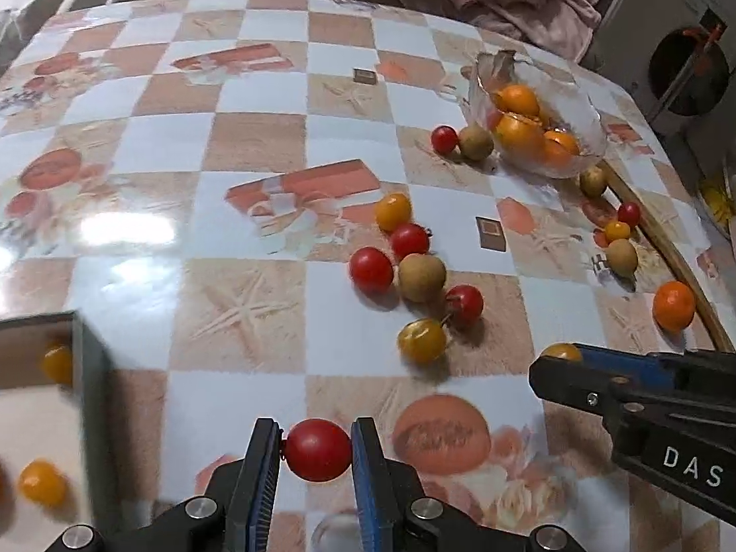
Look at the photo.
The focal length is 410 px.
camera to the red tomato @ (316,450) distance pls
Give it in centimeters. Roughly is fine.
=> 11cm
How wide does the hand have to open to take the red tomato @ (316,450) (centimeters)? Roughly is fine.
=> 2cm
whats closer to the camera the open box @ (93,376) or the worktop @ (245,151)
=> the open box
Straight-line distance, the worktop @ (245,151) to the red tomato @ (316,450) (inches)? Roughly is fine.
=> 8in
